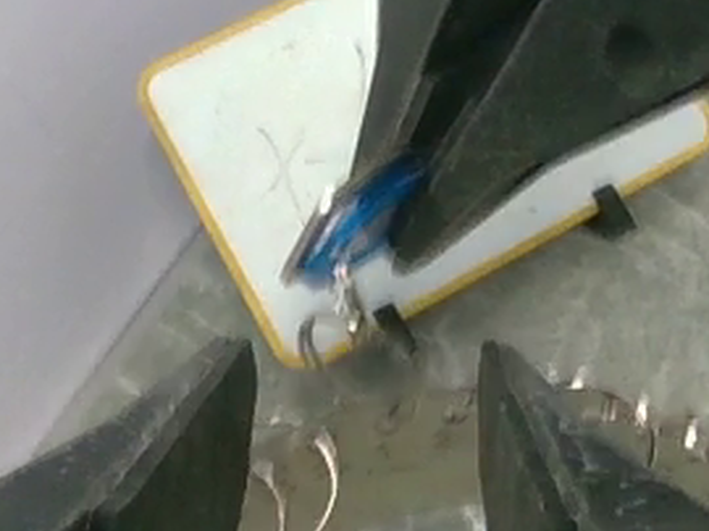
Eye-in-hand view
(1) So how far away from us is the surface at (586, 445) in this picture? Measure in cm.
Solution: around 9.8 centimetres
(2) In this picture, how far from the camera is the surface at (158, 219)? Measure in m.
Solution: around 0.726 metres
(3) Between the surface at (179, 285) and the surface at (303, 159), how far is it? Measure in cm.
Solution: around 15.0 centimetres
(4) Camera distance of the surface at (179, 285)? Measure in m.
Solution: around 0.704 metres
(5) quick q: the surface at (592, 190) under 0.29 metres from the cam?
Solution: no
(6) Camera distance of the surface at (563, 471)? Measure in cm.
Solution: around 9.1 centimetres
